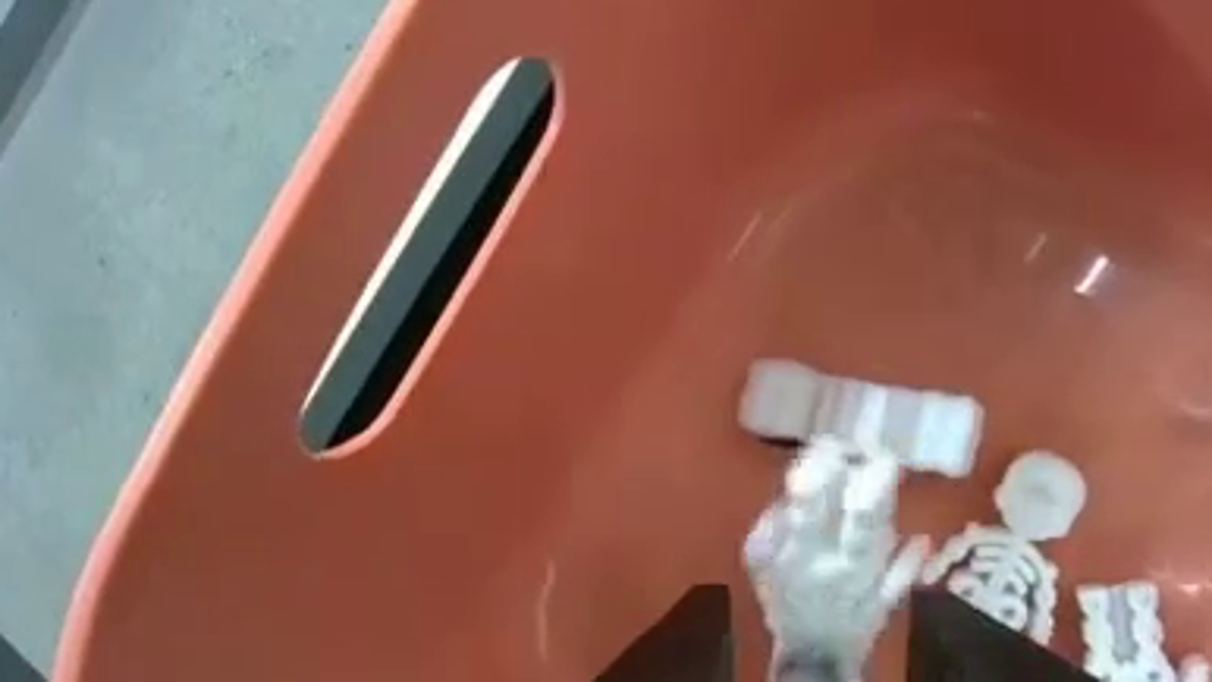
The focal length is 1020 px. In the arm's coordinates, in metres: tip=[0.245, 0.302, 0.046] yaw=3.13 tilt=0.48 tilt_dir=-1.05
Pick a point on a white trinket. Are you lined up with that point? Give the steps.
White trinket: at (817, 554)
Going straight down, the gripper lands at: (867, 608)
Offset right in the image ~ -0.007 m
Offset up in the image ~ 0.007 m
Image right, in the arm's axes = (cos(yaw), sin(yaw)) = (cos(3.13), sin(3.13)) = (-1.000, 0.012)
Image up, in the arm's axes = (-sin(yaw), cos(yaw)) = (-0.012, -1.000)
Move = offset right * image right + offset up * image up = -0.007 * (-1.000, 0.012) + 0.007 * (-0.012, -1.000) = (0.007, -0.007) m
Goal = tip + move = (0.245, 0.302) + (0.007, -0.007) = (0.252, 0.295) m
Distance to move = sqrt(0.007**2 + (-0.007)**2) = 0.010 m
Lined up (within 0.02 m)? 0.010 < 0.02, so yes
